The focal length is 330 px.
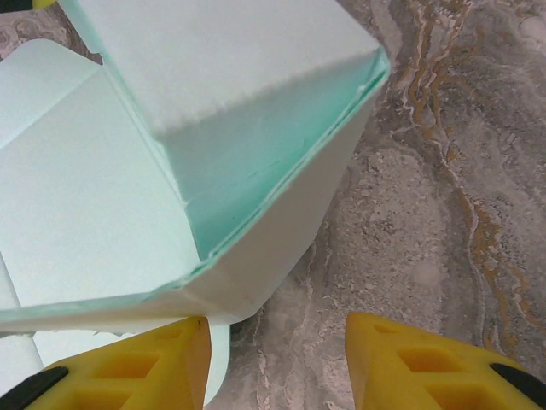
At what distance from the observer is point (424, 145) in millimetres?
169

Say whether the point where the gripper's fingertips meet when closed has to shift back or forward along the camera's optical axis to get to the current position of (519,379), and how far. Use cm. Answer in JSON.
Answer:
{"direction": "back", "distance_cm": 3.5}

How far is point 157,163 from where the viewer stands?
0.624 ft

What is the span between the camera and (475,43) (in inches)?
6.98

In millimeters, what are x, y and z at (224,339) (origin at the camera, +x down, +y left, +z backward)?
(62, 23, -155)

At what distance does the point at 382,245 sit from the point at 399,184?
0.032 meters

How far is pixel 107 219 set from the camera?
185 mm

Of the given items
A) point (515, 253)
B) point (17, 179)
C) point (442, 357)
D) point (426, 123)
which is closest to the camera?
point (442, 357)

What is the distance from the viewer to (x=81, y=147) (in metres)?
0.197

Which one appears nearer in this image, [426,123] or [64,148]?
[426,123]

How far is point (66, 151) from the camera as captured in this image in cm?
19.7

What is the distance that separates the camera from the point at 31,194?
0.632 ft

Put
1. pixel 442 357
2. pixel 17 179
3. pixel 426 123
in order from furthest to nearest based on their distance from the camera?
pixel 17 179
pixel 426 123
pixel 442 357

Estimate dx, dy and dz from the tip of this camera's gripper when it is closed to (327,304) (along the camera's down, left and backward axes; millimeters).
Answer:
(12, -24, -66)

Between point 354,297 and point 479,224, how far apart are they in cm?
6.9

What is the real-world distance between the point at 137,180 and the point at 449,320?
0.174 meters

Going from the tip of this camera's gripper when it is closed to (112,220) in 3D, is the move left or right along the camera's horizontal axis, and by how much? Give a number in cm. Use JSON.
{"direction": "left", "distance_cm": 9.1}

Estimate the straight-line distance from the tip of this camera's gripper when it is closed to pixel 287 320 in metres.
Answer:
0.071

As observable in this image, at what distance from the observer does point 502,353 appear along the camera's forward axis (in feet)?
0.468

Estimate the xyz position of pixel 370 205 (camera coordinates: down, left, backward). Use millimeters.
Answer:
(0, -48, -167)

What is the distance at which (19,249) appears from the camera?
0.610 feet

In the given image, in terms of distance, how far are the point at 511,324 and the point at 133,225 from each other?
19.0 cm

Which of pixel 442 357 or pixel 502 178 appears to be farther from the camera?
pixel 502 178

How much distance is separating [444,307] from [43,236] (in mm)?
212

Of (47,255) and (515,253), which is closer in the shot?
(515,253)

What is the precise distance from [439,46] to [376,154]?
0.071 metres

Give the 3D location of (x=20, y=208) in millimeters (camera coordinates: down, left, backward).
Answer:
(2, 148, -192)
